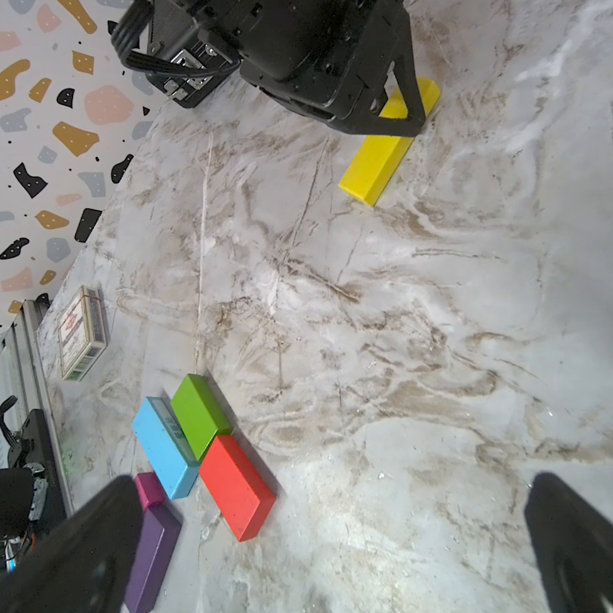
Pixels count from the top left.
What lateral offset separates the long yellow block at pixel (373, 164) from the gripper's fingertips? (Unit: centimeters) right: 2.4 centimeters
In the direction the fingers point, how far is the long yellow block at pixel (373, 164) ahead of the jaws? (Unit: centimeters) 21.7 centimeters
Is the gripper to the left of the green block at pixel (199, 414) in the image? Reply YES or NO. NO
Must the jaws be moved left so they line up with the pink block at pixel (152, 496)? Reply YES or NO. YES
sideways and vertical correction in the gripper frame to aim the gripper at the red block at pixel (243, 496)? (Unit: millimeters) left: 62 millimeters; down: 154 millimeters
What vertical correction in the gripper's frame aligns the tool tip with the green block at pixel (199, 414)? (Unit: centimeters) down: 14.4 centimeters
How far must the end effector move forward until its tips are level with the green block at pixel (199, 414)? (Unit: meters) 0.165 meters
